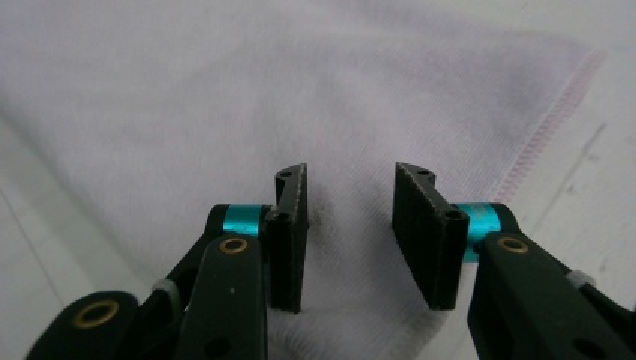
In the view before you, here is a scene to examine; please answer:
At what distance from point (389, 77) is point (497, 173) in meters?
0.070

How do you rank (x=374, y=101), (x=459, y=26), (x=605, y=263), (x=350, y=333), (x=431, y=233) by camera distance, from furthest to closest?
1. (x=459, y=26)
2. (x=374, y=101)
3. (x=605, y=263)
4. (x=350, y=333)
5. (x=431, y=233)

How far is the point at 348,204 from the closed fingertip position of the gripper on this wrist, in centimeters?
0.4

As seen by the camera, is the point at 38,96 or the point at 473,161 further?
the point at 38,96

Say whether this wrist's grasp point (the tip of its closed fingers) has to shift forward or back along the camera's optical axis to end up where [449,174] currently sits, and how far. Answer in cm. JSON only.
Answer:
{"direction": "forward", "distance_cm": 2.6}

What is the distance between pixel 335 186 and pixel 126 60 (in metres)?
0.148

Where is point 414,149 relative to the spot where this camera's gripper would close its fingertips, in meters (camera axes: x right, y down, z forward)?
(0.034, -0.020, 0.030)

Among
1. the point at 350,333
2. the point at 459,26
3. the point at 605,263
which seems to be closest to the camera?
the point at 350,333

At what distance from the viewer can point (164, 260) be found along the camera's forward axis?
98mm

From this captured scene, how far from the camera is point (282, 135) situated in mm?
142

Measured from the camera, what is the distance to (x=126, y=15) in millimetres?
207

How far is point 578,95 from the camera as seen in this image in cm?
16.2

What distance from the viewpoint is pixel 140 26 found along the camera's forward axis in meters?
0.201

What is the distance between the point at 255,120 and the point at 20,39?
16.8 centimetres

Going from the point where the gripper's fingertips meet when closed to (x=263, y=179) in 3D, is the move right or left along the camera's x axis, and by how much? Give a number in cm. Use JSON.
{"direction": "left", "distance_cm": 3.0}

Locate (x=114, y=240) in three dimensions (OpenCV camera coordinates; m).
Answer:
(-0.077, 0.023, 0.123)

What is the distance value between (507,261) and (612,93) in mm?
161

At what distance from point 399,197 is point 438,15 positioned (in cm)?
14.6

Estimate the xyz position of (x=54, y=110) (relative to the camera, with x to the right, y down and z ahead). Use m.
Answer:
(-0.130, -0.034, 0.160)

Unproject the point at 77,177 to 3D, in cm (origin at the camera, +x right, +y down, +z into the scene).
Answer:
(-10.2, -0.1, 13.7)

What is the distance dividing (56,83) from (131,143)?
3.03 inches

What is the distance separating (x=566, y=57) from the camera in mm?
177

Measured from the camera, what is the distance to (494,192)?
0.133 metres

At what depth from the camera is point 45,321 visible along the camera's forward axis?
0.365 ft

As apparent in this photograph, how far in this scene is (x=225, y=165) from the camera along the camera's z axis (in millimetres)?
132

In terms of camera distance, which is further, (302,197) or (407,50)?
(407,50)

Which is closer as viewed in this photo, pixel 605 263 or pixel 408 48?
pixel 605 263
